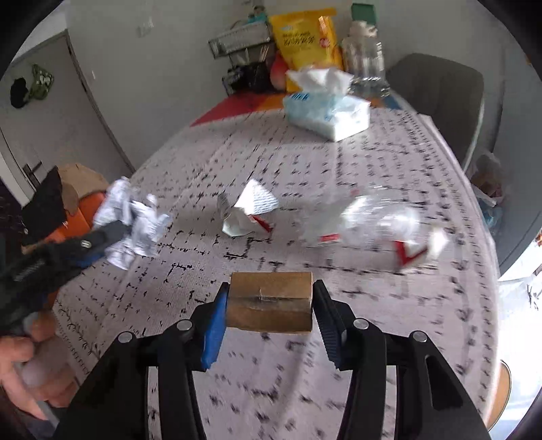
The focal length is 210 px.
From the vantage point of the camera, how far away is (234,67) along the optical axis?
0.720 metres

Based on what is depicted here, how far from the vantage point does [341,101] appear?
26.3 cm

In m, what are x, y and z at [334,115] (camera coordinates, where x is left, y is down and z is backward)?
(-0.095, -0.176, -0.268)

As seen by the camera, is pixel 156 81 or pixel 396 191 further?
pixel 156 81

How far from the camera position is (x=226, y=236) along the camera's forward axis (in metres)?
0.221

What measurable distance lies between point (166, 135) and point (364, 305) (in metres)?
1.407

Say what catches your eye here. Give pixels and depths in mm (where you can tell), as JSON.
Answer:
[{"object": "blue tissue pack", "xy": [327, 112], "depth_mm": 275}, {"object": "yellow bag", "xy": [305, 41]}, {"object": "grey chair", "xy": [440, 88]}, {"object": "clear jar", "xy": [368, 68]}, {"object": "clear plastic wrapper", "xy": [373, 223]}, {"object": "wire rack", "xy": [241, 41]}]

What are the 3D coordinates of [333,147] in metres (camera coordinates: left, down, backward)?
(-0.095, -0.128, -0.286)

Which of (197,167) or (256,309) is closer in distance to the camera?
(256,309)

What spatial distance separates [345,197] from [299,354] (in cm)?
16.6

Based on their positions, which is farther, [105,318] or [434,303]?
[105,318]

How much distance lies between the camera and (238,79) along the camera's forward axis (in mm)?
687

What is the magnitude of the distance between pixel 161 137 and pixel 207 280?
4.403 feet

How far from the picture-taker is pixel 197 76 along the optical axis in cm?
79.5

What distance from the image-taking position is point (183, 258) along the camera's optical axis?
0.709 ft

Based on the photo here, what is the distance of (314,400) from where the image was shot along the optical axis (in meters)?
0.106

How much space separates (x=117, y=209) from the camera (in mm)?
139

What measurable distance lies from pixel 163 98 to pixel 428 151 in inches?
50.81
